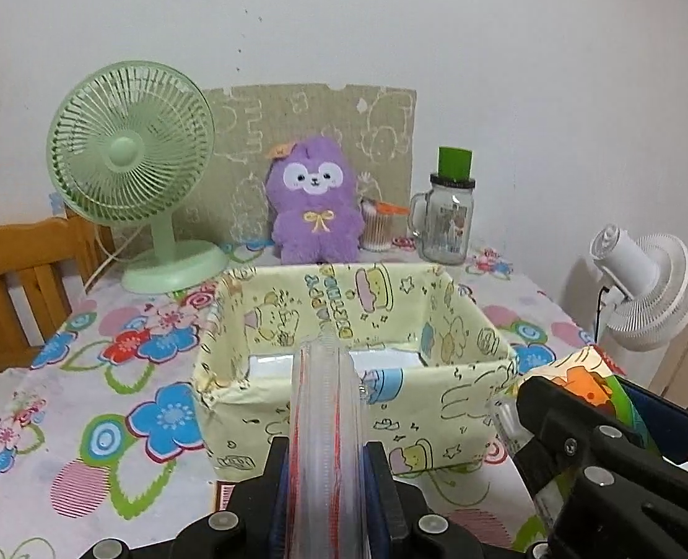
Relative to the camera, the flowered tablecloth at (84, 476) sits at a depth of 21.6 centimetres.
Taking depth into account, the white fan at (648, 290) and the green desk fan at (133, 166) are 93.2 centimetres apart.
From where the picture was taken, the purple plush toy at (316, 197) is about 55.6 centimetres away.
